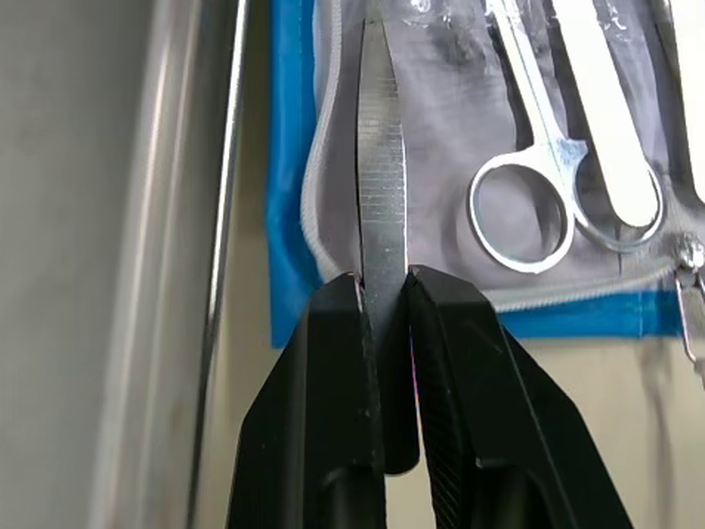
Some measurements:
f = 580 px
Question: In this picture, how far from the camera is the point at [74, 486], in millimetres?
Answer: approximately 139mm

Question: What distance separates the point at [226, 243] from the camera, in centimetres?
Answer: approximately 14.0cm

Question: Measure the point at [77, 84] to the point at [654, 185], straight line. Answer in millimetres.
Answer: approximately 146mm

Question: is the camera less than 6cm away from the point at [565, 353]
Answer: nope

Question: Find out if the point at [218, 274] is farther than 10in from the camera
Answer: nope

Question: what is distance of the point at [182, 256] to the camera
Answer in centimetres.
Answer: approximately 14.3cm

